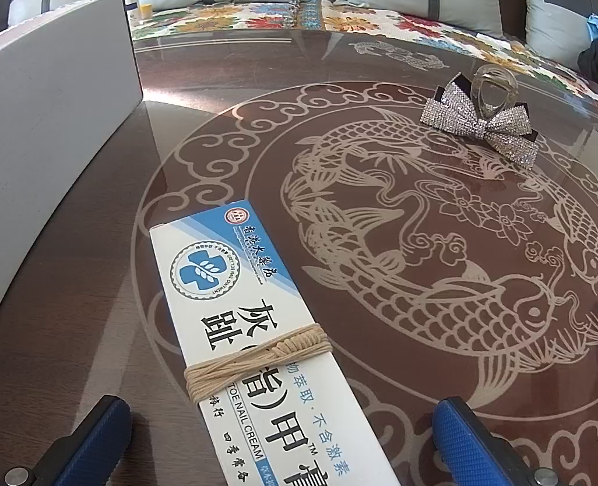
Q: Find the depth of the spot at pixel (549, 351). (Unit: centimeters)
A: 12
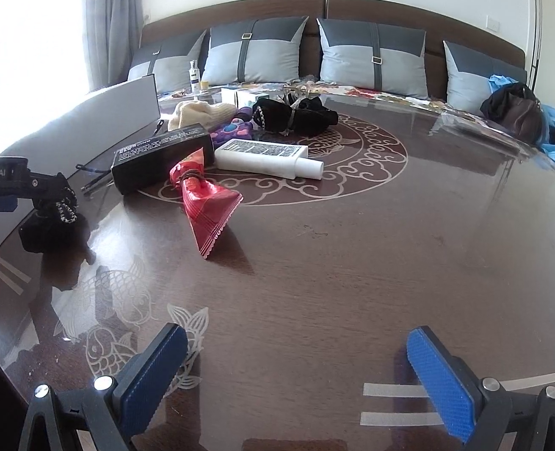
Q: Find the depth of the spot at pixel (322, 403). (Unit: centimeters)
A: 9
